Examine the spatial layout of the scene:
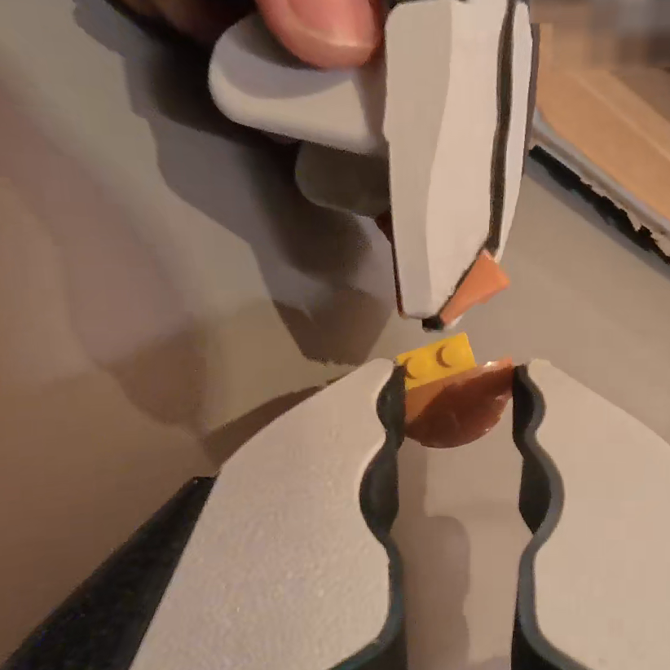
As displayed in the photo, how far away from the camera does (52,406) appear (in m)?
0.148

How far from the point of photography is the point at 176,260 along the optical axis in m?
0.177

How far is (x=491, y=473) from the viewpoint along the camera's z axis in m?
0.181

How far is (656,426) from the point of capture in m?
0.218

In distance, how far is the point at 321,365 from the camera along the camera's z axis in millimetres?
178

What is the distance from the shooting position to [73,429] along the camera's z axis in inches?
5.80

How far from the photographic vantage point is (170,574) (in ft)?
0.265

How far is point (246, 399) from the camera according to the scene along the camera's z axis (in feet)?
0.541
